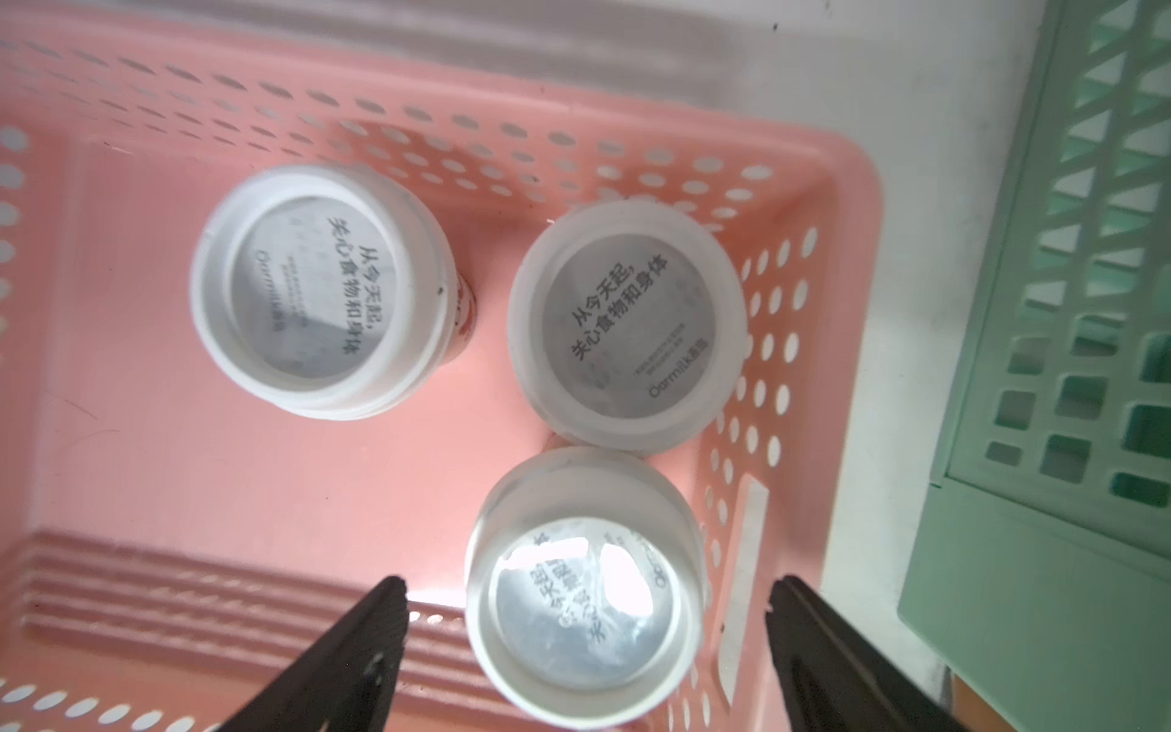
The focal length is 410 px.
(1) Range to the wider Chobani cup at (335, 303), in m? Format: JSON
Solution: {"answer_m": 0.118}
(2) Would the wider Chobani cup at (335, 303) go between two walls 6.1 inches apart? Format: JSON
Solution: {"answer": true}
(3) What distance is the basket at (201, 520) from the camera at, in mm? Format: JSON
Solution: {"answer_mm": 197}
